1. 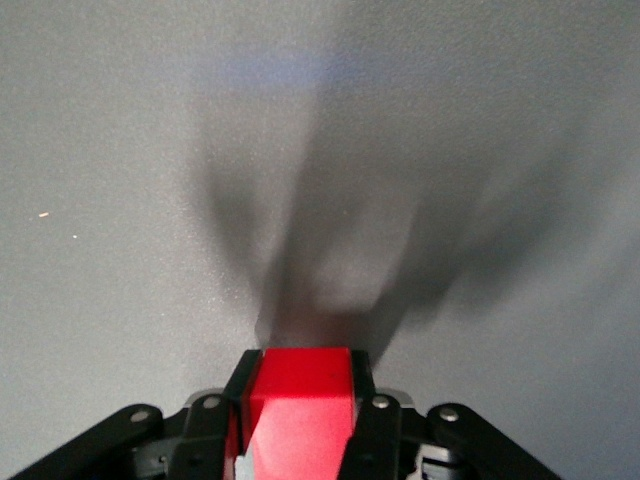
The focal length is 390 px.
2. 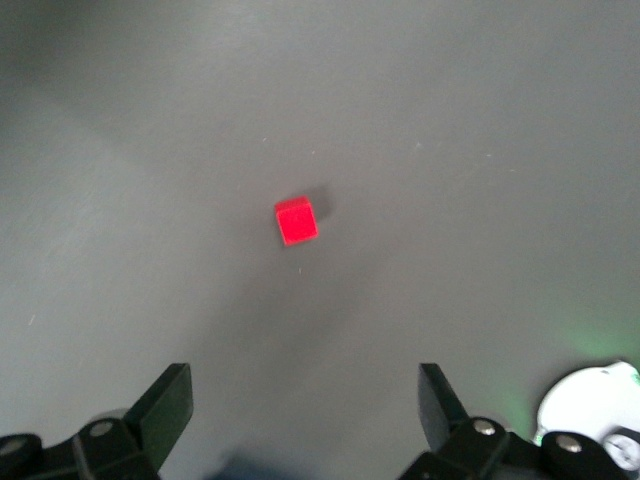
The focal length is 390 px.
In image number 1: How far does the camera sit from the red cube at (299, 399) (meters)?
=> 0.125
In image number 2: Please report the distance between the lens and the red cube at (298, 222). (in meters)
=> 0.385
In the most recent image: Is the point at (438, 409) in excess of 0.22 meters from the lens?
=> no
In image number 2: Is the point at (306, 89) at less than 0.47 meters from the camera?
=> yes
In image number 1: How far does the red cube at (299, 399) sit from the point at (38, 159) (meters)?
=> 0.117
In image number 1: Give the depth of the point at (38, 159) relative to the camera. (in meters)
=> 0.127
